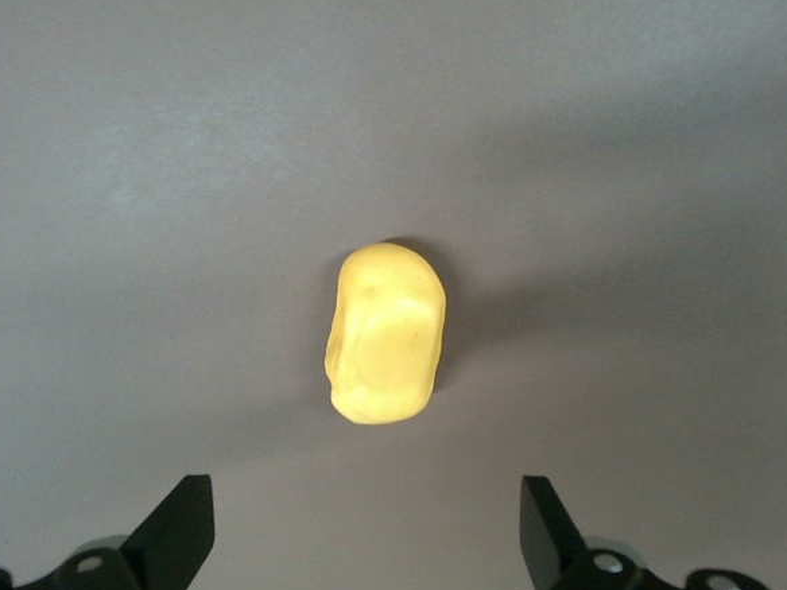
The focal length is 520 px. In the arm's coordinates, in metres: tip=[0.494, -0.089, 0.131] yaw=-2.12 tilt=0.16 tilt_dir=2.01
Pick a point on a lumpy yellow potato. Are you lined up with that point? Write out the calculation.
Lumpy yellow potato: at (383, 354)
Spot straight below the gripper: (399, 384)
Gap right in the picture ~ -0.008 m
Gap up in the picture ~ 0.016 m
Picture right, in the arm's axes = (cos(yaw), sin(yaw)) = (cos(-2.12), sin(-2.12)) = (-0.522, -0.853)
Picture up, in the arm's axes = (-sin(yaw), cos(yaw)) = (0.853, -0.522)
Move = gap right * picture right + gap up * picture up = -0.008 * (-0.522, -0.853) + 0.016 * (0.853, -0.522) = (0.018, -0.002) m
Target = tip + move = (0.494, -0.089) + (0.018, -0.002) = (0.512, -0.091) m
Distance to move = sqrt(0.018**2 + (-0.002)**2) = 0.018 m
Lined up (within 0.02 m)? 0.018 < 0.02, so yes
